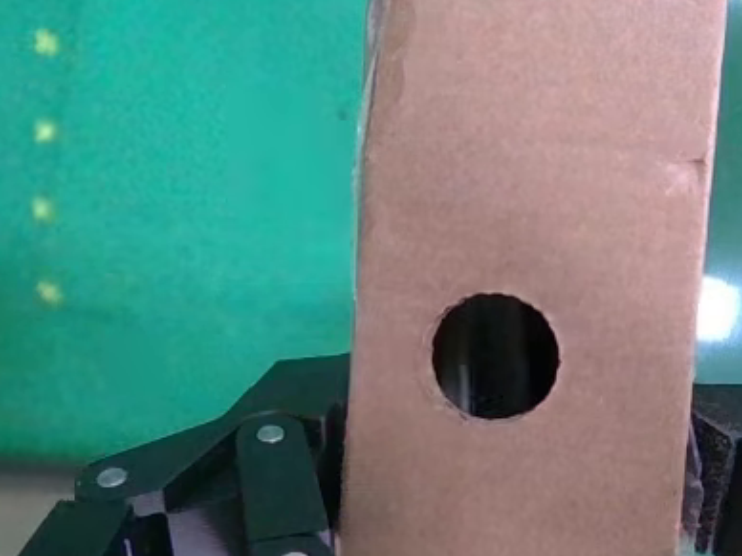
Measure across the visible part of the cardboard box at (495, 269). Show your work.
Physical size ~ 4.6 cm
Edges: (361, 260), (696, 284)
Size in the image = sqrt((696 - 361)**2 + (284 - 260)**2) = 336 px
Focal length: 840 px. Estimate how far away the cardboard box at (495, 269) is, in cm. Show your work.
Distance from the camera = focal length * physical size / size in the image = 840 * 4.6 / 336 = 11.5 cm
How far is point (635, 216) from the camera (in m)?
0.113
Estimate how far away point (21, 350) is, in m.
0.509
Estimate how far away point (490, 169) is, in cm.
11.4
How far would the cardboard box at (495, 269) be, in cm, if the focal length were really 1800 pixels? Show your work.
Distance from the camera = focal length * physical size / size in the image = 1800 * 4.6 / 336 = 24.6 cm
